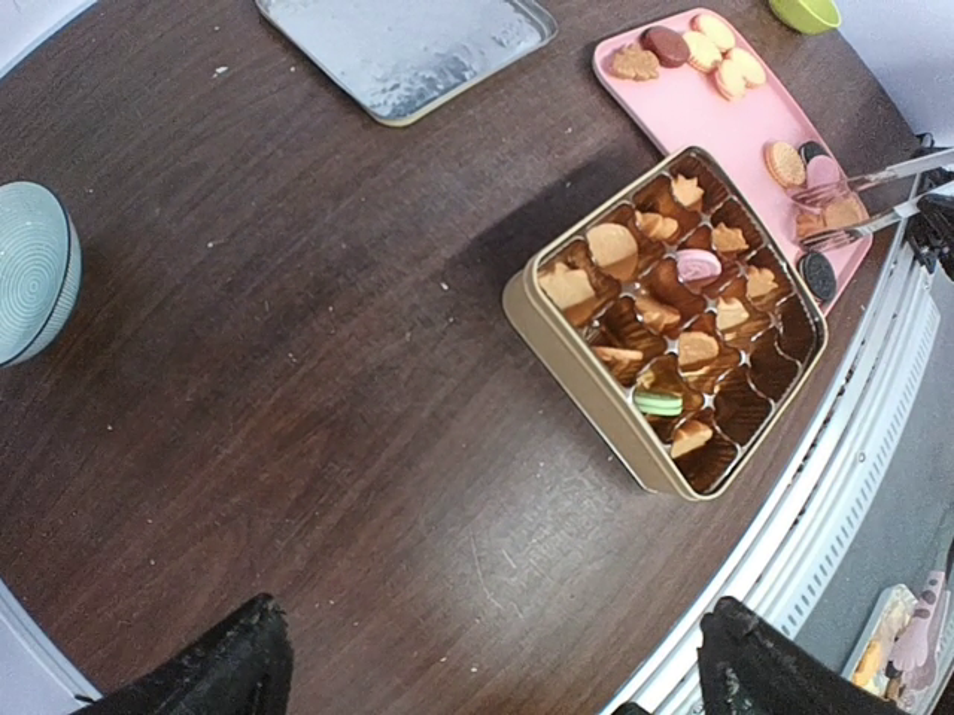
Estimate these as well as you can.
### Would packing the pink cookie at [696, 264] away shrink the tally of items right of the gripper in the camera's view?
Yes

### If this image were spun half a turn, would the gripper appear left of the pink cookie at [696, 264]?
No

